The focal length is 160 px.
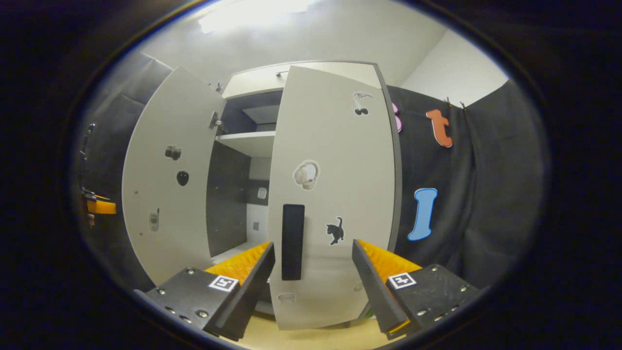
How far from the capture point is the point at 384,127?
0.299m

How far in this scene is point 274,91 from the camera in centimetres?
38.0

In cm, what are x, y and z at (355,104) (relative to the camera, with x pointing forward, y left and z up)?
(28.1, -9.3, 17.7)

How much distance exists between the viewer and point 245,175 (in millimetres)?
600

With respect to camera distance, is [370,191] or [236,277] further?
[370,191]

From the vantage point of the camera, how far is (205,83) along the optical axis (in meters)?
0.272

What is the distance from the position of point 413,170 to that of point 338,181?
0.580 m

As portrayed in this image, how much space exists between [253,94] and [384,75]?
2019 millimetres

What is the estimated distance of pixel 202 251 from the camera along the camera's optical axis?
313mm

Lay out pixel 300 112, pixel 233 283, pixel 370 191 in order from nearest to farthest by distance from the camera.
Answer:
pixel 233 283
pixel 300 112
pixel 370 191

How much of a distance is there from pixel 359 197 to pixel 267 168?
46.7 cm

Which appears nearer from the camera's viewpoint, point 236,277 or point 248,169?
point 236,277

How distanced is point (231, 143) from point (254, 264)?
0.445m

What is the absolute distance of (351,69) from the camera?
35.7cm

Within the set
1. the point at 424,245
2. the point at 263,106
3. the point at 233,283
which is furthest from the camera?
the point at 424,245

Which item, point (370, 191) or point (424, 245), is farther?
point (424, 245)

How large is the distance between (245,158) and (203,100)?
32.8 centimetres

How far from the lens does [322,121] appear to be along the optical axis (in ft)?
0.834

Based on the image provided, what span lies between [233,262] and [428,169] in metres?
0.844

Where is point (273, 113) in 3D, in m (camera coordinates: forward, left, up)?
(0.540, 0.148, 0.289)

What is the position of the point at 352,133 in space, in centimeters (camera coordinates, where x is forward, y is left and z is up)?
(27.1, -7.5, 9.6)

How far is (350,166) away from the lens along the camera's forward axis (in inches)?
10.42

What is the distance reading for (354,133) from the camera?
273mm
